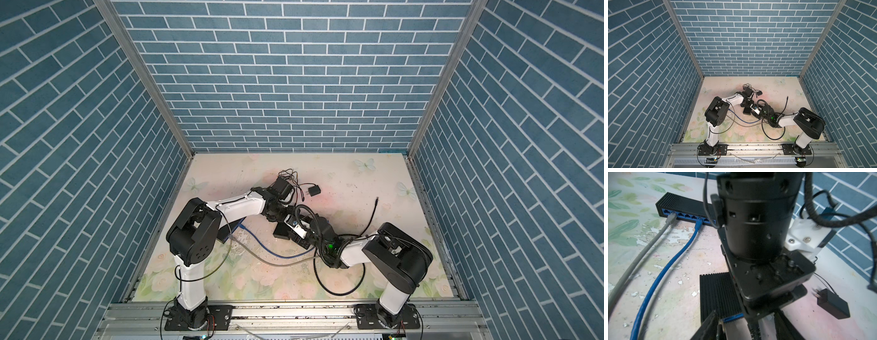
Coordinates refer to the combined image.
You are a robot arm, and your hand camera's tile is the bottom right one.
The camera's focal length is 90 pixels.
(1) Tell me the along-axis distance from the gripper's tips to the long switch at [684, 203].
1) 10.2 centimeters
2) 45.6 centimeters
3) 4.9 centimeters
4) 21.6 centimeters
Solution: 4) 21.6 centimeters
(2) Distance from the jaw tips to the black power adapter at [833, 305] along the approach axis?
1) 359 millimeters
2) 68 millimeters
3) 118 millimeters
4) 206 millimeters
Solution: 2) 68 millimeters
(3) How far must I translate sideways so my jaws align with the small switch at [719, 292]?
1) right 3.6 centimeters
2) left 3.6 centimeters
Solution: 2) left 3.6 centimeters
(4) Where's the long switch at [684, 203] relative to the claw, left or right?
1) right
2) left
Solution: 2) left
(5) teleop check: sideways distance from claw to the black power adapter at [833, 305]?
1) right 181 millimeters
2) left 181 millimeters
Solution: 1) right 181 millimeters
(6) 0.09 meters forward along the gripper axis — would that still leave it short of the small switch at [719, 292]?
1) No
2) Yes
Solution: 1) No
